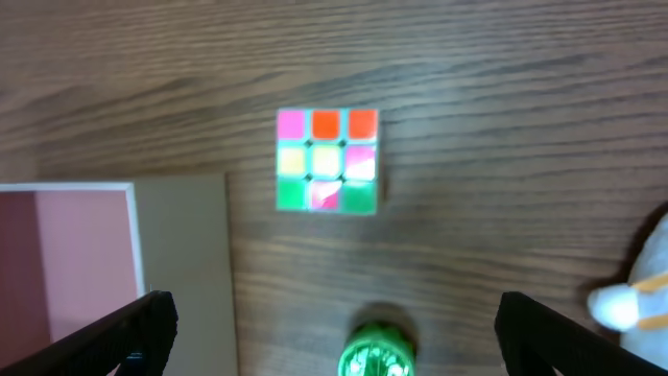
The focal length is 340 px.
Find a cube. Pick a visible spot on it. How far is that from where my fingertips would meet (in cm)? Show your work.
Where the fingertips would meet: at (330, 311), depth ≈ 9.5 cm
Cube: at (328, 160), depth ≈ 17.9 cm
Forward = object depth − fingertip depth = 17.9 − 9.5 = 8.4 cm
Right of the fingertips ≈ -0.1 cm
Down from the fingertips ≈ -4.9 cm
Straight-line distance = √(forward² + right² + down²) = √(8.4² + (-0.1)² + (-4.9)²) = 9.7 cm
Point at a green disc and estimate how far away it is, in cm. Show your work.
Position in the image: (376, 357)
Edge pixels: (343, 348), (413, 348)
Size in pixels = 413 − 343 = 70 px
Real size ≈ 4.8 cm
Depth = focal length × real size ÷ size in pixels = 340 × 4.8 ÷ 70 = 23.3 cm
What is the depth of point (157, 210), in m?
0.183
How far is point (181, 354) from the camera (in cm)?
19.9
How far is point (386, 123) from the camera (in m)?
0.224
